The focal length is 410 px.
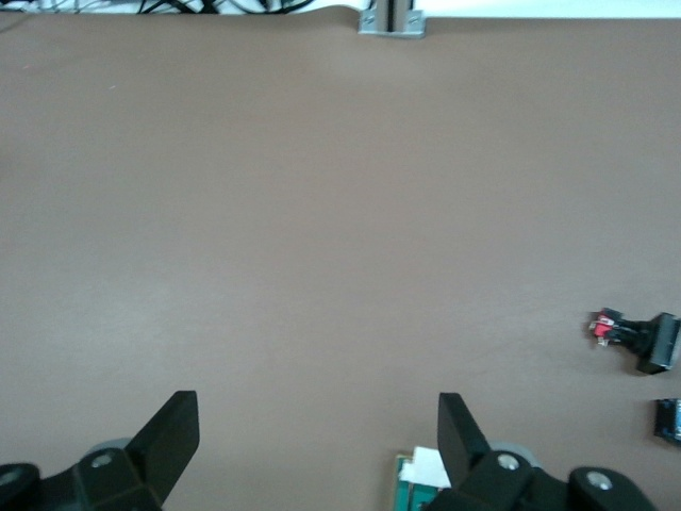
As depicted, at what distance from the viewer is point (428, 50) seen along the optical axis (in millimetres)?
517

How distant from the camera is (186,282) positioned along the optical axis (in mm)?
440

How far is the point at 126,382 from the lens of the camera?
0.410 meters

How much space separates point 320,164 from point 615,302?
338 mm

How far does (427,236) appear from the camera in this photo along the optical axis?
0.437 metres

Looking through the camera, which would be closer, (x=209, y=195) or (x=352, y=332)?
(x=352, y=332)

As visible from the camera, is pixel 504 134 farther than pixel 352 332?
Yes

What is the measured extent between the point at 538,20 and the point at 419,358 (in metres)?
0.453

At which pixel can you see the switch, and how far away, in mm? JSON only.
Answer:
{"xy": [424, 477], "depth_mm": 320}

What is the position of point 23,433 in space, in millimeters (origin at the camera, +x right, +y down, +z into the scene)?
(-313, 170, 401)

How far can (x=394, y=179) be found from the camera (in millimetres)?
462

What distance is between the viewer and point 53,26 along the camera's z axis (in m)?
0.578

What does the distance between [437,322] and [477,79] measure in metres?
0.302

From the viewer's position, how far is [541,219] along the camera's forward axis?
1.425 ft

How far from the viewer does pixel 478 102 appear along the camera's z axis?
0.487 m

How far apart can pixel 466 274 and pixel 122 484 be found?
0.372 meters

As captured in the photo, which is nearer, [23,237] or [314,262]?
[314,262]

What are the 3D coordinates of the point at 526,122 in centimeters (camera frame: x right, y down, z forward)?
(21.1, -15.8, 47.4)
